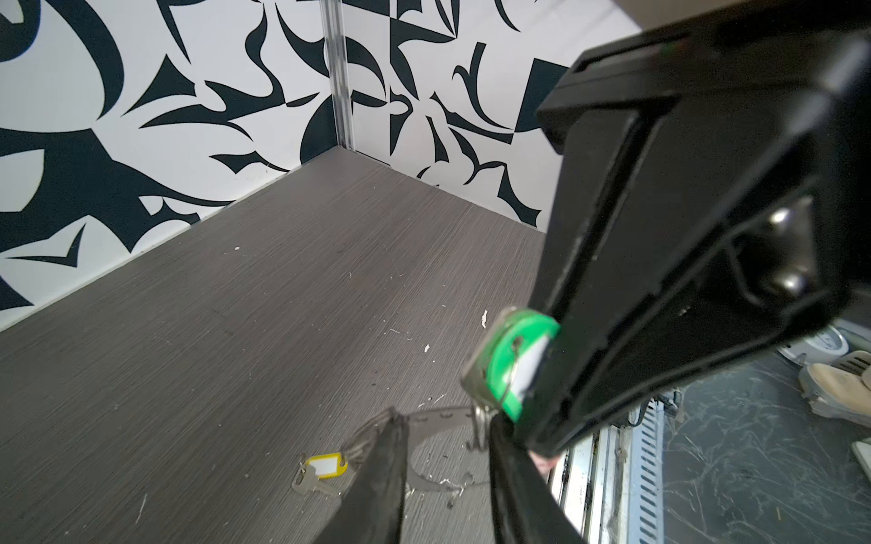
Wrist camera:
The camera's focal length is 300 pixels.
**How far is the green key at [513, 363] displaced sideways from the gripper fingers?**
right 0.7 in

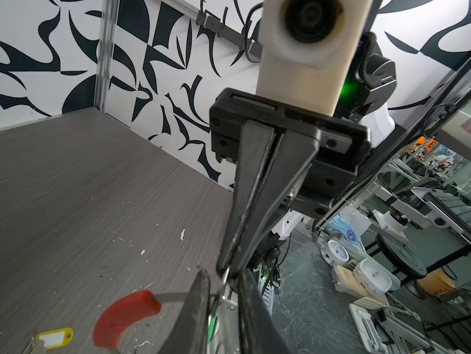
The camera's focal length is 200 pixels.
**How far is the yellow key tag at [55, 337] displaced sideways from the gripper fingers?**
left 10.1 in

